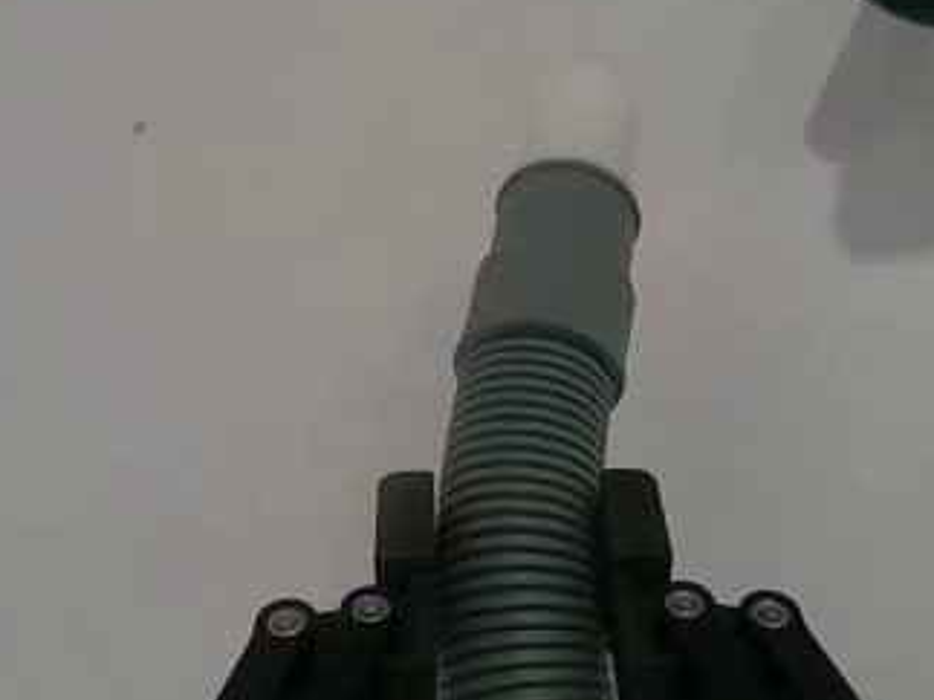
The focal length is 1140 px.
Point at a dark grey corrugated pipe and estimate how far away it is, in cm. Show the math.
Position in the image: (524, 553)
Endpoints: (444, 452), (603, 456)
Size in pixels = sqrt((603 - 444)^2 + (456 - 452)^2) = 159 px
Physical size: about 2.2 cm
Distance from the camera = focal length * physical size / size in pixels = 1140 * 2.2 / 159 = 15.8 cm
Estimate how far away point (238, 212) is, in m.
0.336
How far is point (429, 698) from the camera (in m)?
0.141
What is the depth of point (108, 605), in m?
0.297
